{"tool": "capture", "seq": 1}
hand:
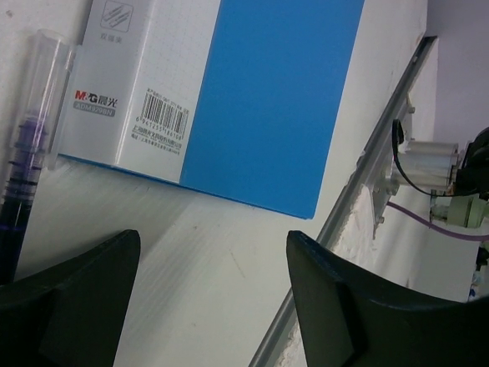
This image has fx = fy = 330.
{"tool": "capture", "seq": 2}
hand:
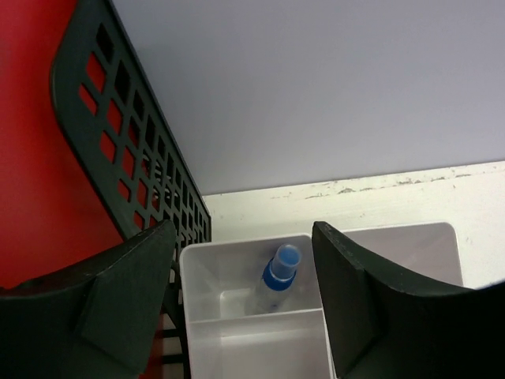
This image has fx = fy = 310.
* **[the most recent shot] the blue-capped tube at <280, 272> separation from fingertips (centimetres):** 8.7
